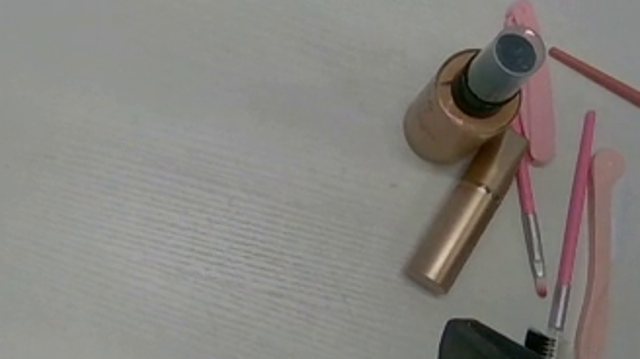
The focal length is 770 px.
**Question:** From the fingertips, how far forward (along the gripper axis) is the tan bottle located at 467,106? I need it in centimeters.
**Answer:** around 14.6 cm

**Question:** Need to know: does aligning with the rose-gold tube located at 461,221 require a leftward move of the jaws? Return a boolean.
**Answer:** false

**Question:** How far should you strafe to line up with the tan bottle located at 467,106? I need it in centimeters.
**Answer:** right: 9.1 cm

